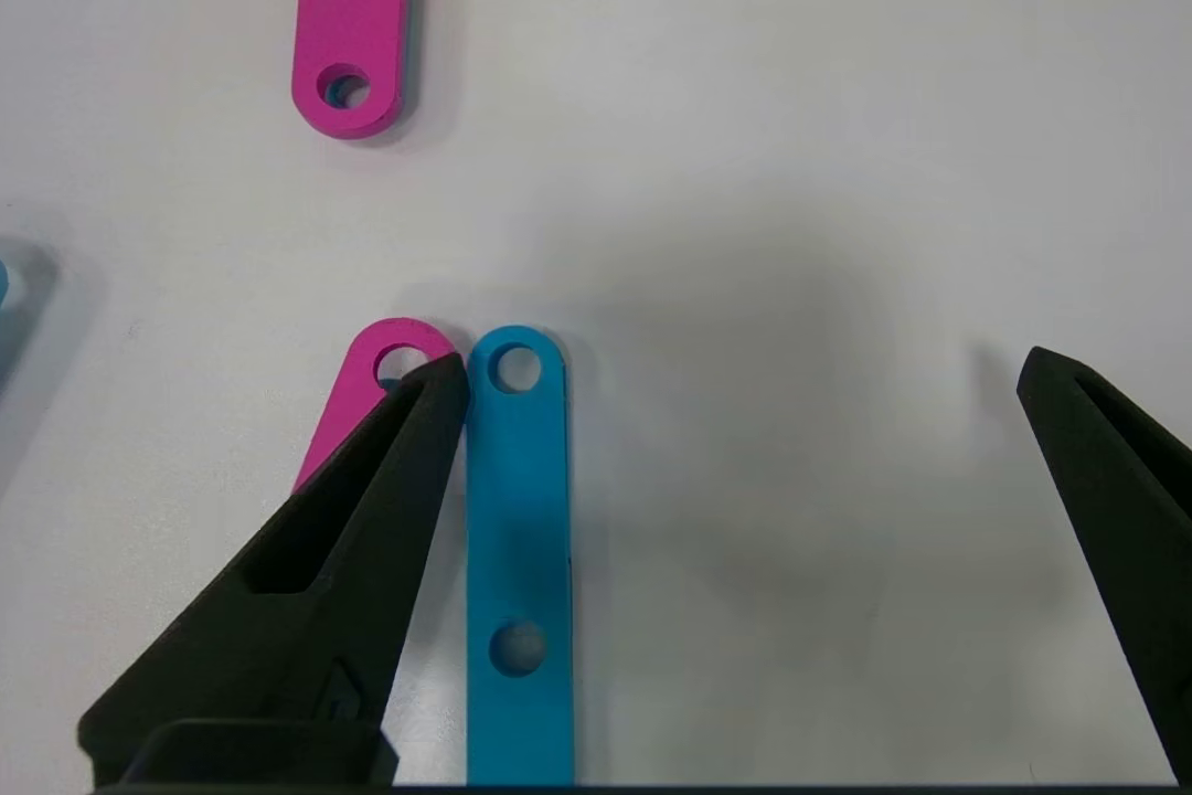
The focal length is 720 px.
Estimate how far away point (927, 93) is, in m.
0.169
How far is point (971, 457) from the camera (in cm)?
15.2
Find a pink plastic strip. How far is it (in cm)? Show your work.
Location: (348, 53)
Edge pixels: (293, 69), (401, 69)
Apparent size = 401 - 293 = 108 px
Physical size ≈ 2.0 cm
Distance = focal length × physical size / apparent size = 720 × 2.0 / 108 = 13.3 cm
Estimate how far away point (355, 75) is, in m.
0.145
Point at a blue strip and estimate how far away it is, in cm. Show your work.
Location: (520, 517)
Edge pixels: (467, 556), (569, 555)
Apparent size = √((569 - 467)² + (556 - 555)²) = 102 px
Physical size ≈ 1.8 cm
Distance = focal length × physical size / apparent size = 720 × 1.8 / 102 = 12.7 cm
